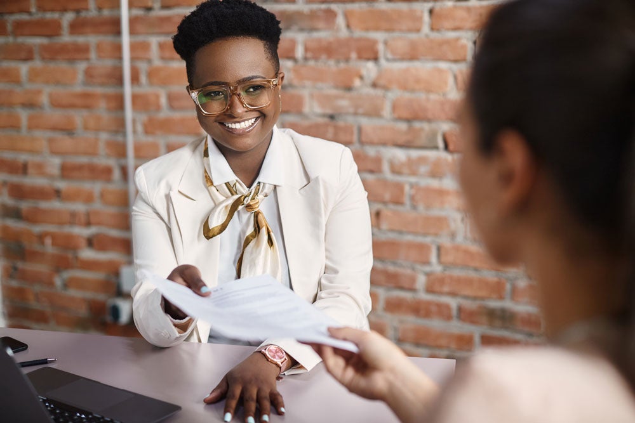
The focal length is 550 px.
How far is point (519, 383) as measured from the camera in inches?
17.2

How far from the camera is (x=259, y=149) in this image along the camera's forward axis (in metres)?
1.45

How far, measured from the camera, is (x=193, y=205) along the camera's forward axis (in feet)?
4.55

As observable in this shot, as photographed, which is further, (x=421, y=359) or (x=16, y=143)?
(x=16, y=143)

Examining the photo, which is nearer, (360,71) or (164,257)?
(164,257)

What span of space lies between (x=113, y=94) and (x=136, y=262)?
868 millimetres

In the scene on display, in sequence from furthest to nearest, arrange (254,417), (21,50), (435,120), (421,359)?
1. (21,50)
2. (435,120)
3. (421,359)
4. (254,417)

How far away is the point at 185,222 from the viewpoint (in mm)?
1371

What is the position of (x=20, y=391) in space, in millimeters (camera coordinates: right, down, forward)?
(-369, 224, 680)

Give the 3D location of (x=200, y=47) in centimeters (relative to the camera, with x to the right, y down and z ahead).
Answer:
(-28, -40, 133)

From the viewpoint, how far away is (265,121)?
1365 mm

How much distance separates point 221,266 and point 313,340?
76cm

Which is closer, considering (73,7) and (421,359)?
(421,359)

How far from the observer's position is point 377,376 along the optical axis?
74 centimetres

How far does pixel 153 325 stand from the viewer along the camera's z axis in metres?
1.08

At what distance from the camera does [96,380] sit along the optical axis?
3.07 feet

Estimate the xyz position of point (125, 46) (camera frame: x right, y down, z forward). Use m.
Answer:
(-0.66, -0.57, 1.88)

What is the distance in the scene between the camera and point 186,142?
191cm

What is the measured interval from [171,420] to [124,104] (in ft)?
4.57

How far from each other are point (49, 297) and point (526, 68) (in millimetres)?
2161

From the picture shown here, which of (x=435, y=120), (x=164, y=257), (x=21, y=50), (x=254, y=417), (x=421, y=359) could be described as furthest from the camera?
(x=21, y=50)

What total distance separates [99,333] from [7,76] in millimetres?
1033

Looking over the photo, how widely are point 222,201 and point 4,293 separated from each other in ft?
4.64
